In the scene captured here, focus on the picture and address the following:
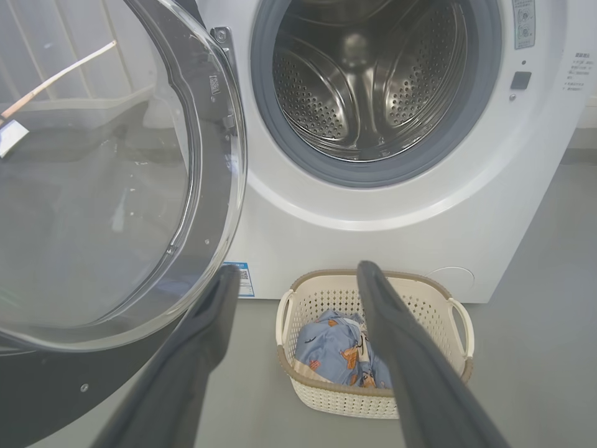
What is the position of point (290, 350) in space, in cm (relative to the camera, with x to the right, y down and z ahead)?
(-1.3, 20.4, 50.1)

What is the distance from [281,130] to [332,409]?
417mm

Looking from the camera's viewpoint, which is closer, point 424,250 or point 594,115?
point 424,250

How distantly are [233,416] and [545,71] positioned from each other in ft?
2.194

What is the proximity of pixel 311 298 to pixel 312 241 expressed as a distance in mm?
115

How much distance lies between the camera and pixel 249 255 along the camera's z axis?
60.0cm

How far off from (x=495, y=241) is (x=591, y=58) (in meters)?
0.293

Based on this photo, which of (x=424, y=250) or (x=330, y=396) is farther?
(x=424, y=250)

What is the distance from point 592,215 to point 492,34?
854 mm

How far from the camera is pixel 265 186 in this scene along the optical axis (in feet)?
1.689

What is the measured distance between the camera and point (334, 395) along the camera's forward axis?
41.9cm

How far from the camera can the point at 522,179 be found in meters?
0.448

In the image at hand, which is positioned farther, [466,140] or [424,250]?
[424,250]

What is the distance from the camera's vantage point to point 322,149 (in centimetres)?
49.6

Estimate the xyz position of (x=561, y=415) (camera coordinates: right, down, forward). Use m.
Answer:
(0.418, 0.307, 0.466)

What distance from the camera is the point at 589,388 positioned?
1.619 feet

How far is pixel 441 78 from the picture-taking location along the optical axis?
436 mm

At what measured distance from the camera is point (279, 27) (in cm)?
37.3

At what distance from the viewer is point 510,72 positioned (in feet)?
1.237

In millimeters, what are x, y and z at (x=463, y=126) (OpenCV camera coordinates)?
(235, -139, 427)

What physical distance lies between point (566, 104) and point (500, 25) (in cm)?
13.8

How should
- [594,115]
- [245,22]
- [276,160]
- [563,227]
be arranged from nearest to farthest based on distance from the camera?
[245,22] < [276,160] < [563,227] < [594,115]

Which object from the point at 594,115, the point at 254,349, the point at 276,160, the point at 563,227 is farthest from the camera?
the point at 594,115
